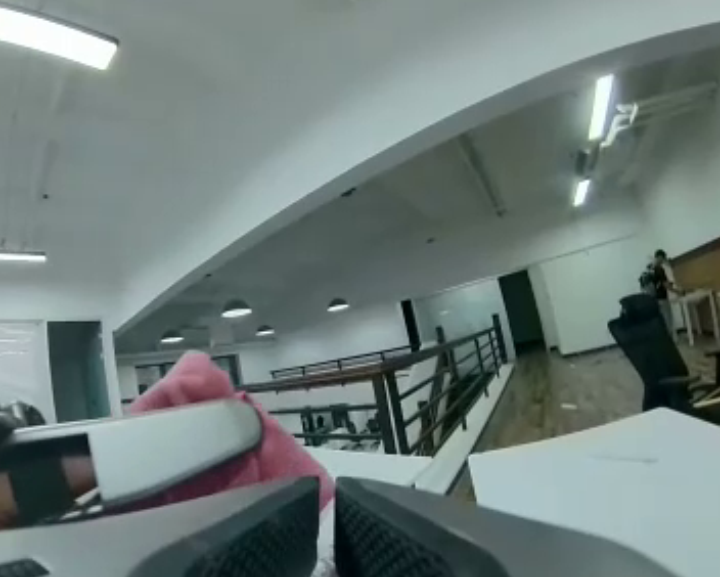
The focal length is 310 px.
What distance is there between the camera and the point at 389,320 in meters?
5.391

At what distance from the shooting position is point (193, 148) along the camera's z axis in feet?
9.015

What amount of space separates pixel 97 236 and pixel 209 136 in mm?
2829

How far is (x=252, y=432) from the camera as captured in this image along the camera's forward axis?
0.131 m

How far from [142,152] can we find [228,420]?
3.737 meters

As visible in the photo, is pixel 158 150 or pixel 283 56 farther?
pixel 158 150

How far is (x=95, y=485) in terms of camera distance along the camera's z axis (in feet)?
0.249

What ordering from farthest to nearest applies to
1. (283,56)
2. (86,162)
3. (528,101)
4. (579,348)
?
(579,348) → (86,162) → (283,56) → (528,101)

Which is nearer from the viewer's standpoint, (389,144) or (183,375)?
(183,375)

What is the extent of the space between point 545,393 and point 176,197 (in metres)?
5.011

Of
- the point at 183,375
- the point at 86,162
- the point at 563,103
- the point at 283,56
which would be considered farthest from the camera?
the point at 563,103

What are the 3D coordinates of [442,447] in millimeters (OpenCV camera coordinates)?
(727, 1327, 2394)

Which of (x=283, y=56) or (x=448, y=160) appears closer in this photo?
(x=283, y=56)

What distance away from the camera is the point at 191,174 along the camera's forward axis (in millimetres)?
2765

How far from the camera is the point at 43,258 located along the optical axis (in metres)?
2.512

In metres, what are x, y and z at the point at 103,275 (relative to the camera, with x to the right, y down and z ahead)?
(-3.987, -0.283, 3.873)

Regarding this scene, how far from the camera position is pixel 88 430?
0.083m

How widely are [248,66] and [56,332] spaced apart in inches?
178.86

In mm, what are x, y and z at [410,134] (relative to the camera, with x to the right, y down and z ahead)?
(275, -820, 1566)

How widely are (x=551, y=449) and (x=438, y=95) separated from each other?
163.6 centimetres

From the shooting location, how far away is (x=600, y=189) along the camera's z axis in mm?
4858

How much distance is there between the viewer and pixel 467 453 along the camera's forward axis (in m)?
2.240

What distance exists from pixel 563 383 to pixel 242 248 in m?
4.412
